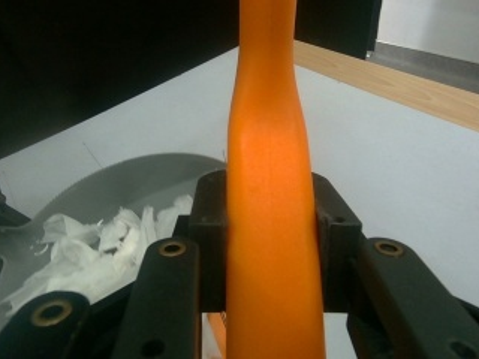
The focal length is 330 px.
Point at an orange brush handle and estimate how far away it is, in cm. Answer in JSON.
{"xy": [274, 292], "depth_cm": 7.3}
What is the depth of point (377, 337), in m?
0.065
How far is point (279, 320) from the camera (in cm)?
7.0
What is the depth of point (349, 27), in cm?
117.3
